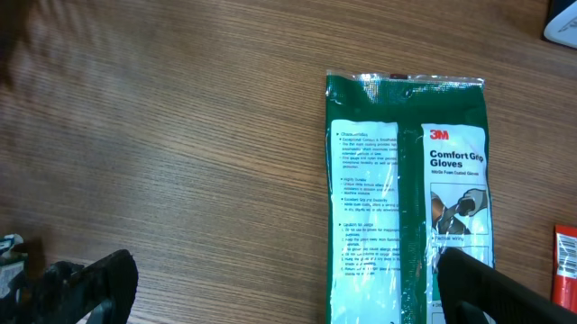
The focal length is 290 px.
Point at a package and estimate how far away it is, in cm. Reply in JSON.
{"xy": [407, 138], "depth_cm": 23.0}
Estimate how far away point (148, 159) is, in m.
0.230
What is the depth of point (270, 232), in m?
0.228
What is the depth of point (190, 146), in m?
0.233
